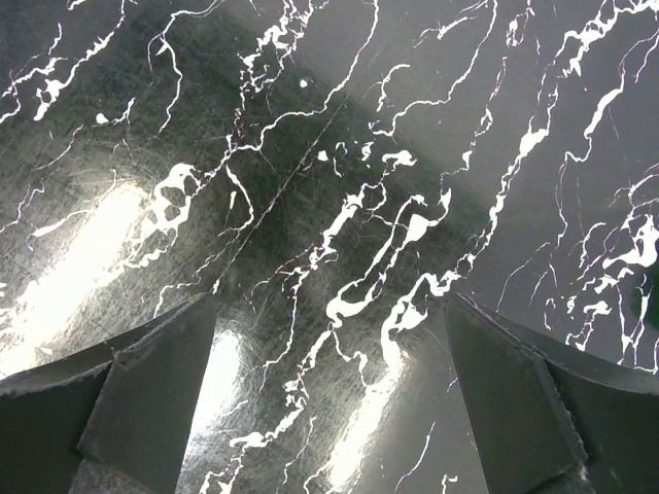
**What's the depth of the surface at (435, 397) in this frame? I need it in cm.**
around 28 centimeters

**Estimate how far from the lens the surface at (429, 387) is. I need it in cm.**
around 28 centimeters

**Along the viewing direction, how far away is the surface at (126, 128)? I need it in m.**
around 0.24 meters

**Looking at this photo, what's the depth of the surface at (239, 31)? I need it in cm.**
around 26 centimeters

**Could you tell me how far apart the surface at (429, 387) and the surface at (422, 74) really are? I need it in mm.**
around 217 millimeters

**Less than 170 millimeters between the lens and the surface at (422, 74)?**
no

